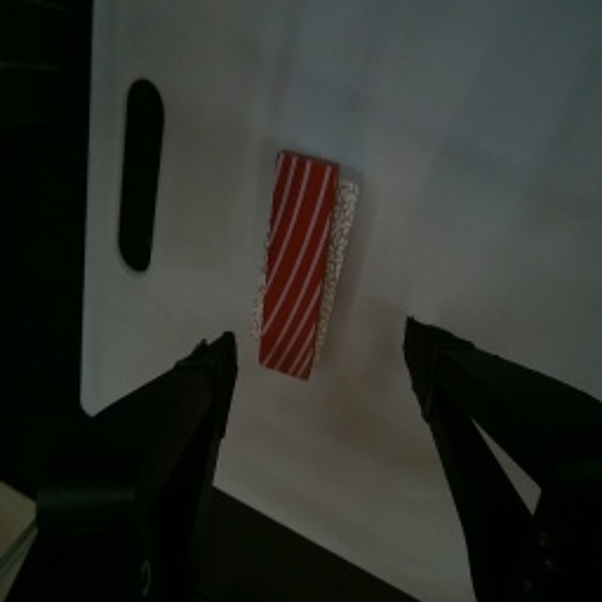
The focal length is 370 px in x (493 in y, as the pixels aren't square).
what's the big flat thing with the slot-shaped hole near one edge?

a cutting board

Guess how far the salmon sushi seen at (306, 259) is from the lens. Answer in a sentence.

The range from the camera to the salmon sushi seen at (306, 259) is 16.3 cm.

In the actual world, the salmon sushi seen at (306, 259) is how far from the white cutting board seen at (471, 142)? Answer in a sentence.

The real-world distance between the salmon sushi seen at (306, 259) and the white cutting board seen at (471, 142) is approximately 8.2 cm.

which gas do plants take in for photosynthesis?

carbon dioxide

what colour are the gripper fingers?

black

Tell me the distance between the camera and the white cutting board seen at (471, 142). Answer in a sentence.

The photo places the white cutting board seen at (471, 142) at a depth of 16.1 cm.

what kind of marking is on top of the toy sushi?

It has thin, pale, slightly curved stripes running across it.

